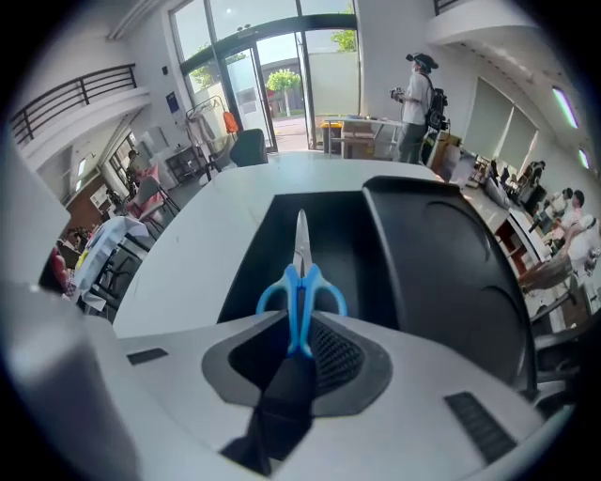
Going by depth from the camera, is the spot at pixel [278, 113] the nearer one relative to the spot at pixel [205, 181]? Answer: Nope.
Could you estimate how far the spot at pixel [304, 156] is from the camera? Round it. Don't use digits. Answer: Nine feet.
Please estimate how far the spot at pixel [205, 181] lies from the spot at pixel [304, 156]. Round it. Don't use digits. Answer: Seven feet.
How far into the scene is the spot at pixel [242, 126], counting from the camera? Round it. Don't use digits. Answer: Eight feet.
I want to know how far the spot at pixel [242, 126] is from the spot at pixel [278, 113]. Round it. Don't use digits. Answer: Three feet.
